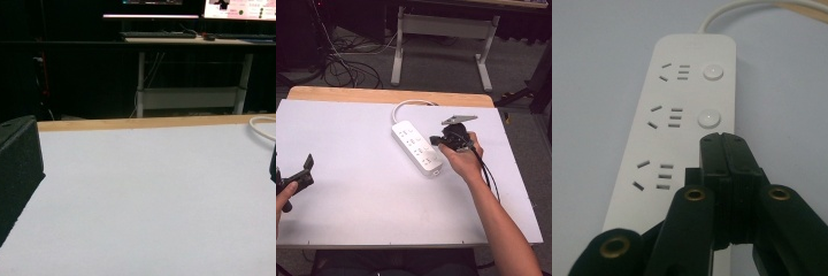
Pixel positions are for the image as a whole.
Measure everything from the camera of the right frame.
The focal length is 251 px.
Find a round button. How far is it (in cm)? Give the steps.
Location: (708, 119)
Edges: (698, 119), (720, 119)
Size in pixels = 720 − 698 = 22 px
Actual size ≈ 1.4 cm
Distance from the camera = focal length × actual size / size in pixels = 251 × 1.4 / 22 = 16.0 cm
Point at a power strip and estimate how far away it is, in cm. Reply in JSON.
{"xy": [680, 115], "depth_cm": 16.8}
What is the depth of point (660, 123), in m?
0.165
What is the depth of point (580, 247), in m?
0.154
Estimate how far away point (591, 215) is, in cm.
16.5
